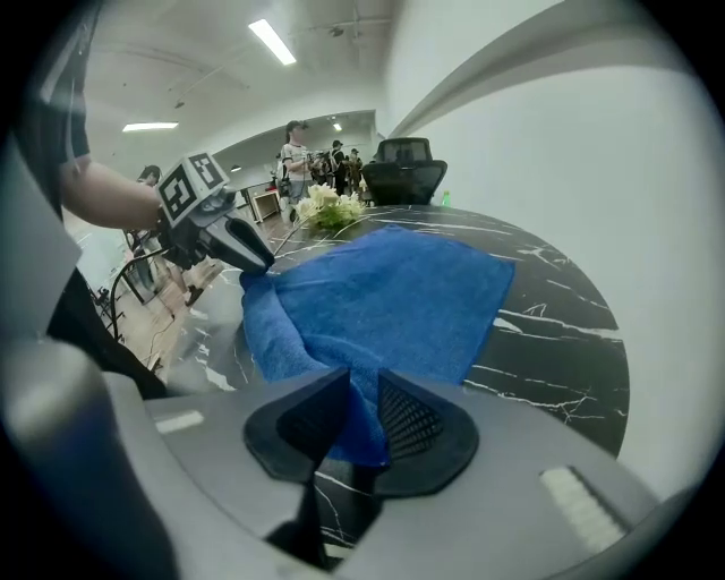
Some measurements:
Input: Is the point at (363,372) nearer to the point the photo was taken from than the point at (399,337)? Write 1 for yes and 0 for no.
Output: 1
Input: Is the point at (442,305) nearer to the point the photo was taken from than the point at (259,154)? Write 1 for yes and 0 for no.
Output: 1
Input: Is the point at (480,320) nearer to the point the photo was taken from than the point at (500,250)? Write 1 for yes and 0 for no.
Output: 1
Input: What depth would a depth sensor at the camera report for the point at (455,346)? A rough figure will do.
Output: 15 centimetres, roughly.
Input: In the actual world, the point at (455,346) is how far from the point at (399,337)? A rough figure will do.
Output: 6 centimetres
